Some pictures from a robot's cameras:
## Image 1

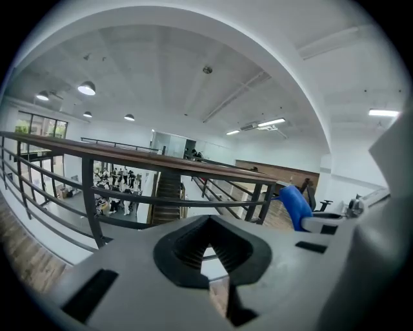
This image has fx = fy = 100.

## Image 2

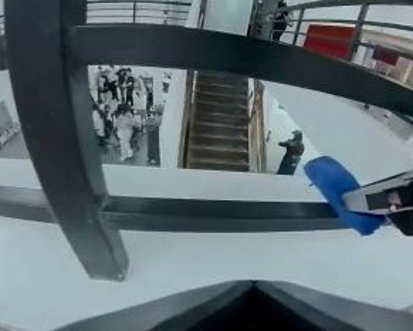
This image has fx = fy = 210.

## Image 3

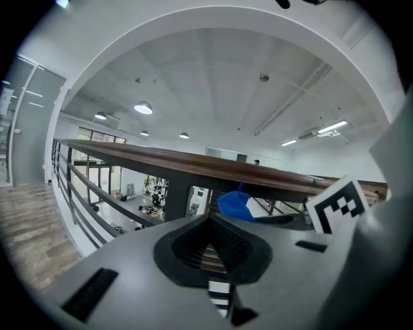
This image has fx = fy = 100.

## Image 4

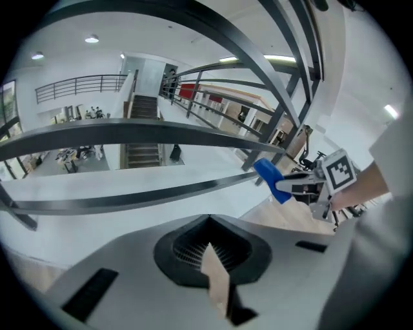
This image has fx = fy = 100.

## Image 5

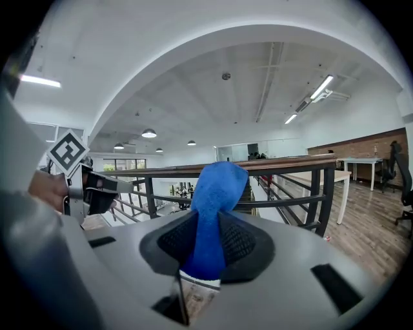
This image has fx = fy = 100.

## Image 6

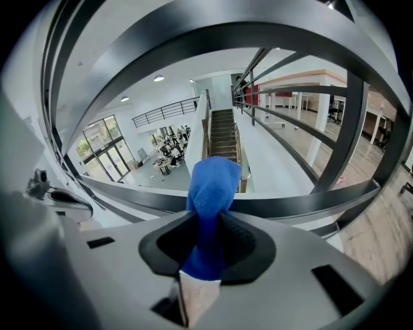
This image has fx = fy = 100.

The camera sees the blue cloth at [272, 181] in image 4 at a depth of 0.8 ft.
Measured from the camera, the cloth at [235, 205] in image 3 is 0.7 ft away.
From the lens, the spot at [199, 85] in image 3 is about 9.4 ft away.
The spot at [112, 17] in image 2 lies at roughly 16.6 ft from the camera.
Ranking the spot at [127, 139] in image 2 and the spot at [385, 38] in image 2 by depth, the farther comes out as the spot at [127, 139] in image 2.
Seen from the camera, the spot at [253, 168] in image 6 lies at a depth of 3.7 ft.
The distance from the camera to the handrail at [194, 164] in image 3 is 0.7 ft.
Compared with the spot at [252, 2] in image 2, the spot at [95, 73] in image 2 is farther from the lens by 7.9 ft.
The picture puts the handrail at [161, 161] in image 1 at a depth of 1.4 ft.
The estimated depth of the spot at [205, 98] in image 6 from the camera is 14.5 ft.
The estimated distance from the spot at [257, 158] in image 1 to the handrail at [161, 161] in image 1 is 19.0 ft.
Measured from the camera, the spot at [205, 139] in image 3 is 21.0 ft away.
